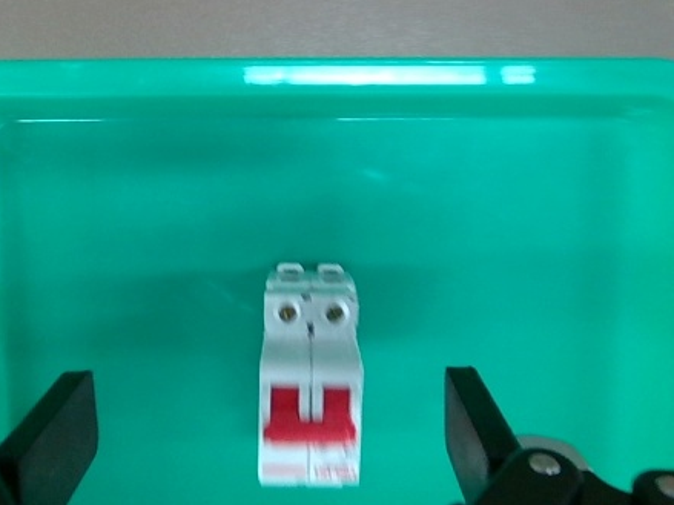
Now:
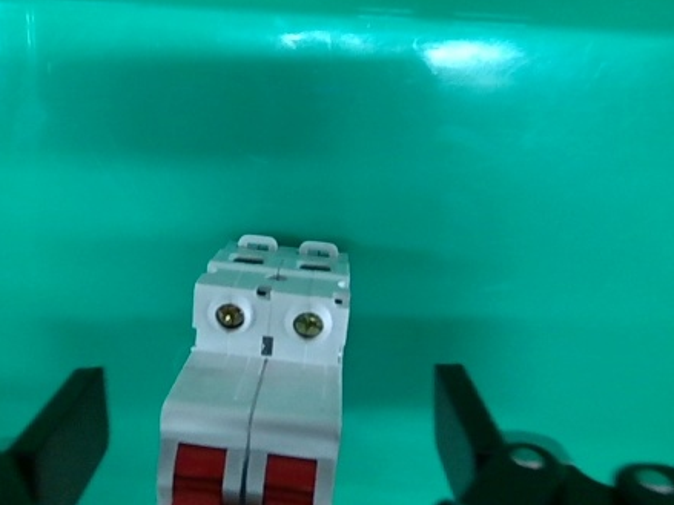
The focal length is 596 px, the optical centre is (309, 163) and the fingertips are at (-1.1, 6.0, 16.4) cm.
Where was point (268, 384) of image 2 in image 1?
[316, 349]
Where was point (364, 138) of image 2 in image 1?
[352, 195]
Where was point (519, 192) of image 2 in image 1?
[453, 222]
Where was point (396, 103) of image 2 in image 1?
[370, 172]
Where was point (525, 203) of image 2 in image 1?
[458, 228]
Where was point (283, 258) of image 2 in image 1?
[309, 276]
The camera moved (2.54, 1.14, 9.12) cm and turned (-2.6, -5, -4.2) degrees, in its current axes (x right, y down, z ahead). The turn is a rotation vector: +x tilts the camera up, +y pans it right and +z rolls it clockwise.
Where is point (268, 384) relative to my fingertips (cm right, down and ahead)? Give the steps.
Same point in image 1: (316, 349)
Lens distortion: small
With the camera's turn undone = (316, 349) rotated by (2.6, 5, 4.2) degrees = (355, 322)
Disparity in x = 355 − 268 = 87 px
Pixels from centre = 355 − 309 = 46 px
Depth = (focal length × move right − pixels from centre × move ahead) ÷ disparity = (596 × 2.54 − 46 × 9.12) ÷ 87 = (1513.84 − 419.52) ÷ 87 = 1094.32 ÷ 87 = 12.6 cm
Right of the camera = (x − centre x) × depth ÷ focal length = (268 − 309) × 12.6 ÷ 596 = -0.9 cm
Down from the camera = (y − centre y) × depth ÷ focal length = (384 − 163) × 12.6 ÷ 596 = 4.7 cm
Offset = (right, down, depth) − fingertips = (-0.9, 4.7, 12.6) − (-1.1, 6.0, 16.4) = (0.2, -1.3, -3.8) cm
Between the fingers? maybe
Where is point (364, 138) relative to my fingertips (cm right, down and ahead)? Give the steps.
Same point in image 1: (352, 195)
Lens distortion: small
With the camera's turn undone = (352, 195) rotated by (2.6, 5, 4.2) degrees = (403, 173)
Disparity in x = 403 − 364 = 39 px
Pixels from centre = 403 − 309 = 94 px
Depth = (focal length × move right − pixels from centre × move ahead) ÷ disparity = (596 × 2.54 − 94 × 9.12) ÷ 39 = (1513.84 − 857.28) ÷ 39 = 656.56 ÷ 39 = 16.8 cm
Right of the camera = (x − centre x) × depth ÷ focal length = (364 − 309) × 16.8 ÷ 596 = 1.6 cm
Down from the camera = (y − centre y) × depth ÷ focal length = (138 − 163) × 16.8 ÷ 596 = -0.7 cm
Offset = (right, down, depth) − fingertips = (1.6, -0.7, 16.8) − (-1.1, 6.0, 16.4) = (2.7, -6.7, 0.4) cm
Between the fingers? no
